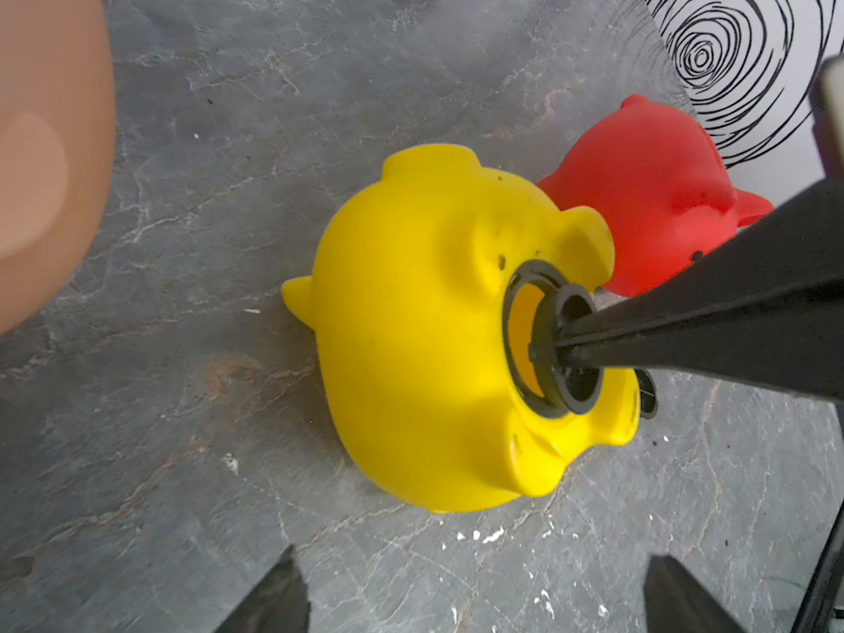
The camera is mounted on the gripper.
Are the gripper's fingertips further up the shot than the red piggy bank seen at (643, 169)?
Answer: no
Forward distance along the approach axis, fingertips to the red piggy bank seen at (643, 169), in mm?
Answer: 225
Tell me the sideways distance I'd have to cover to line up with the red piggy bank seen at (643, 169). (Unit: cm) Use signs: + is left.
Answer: -9.7
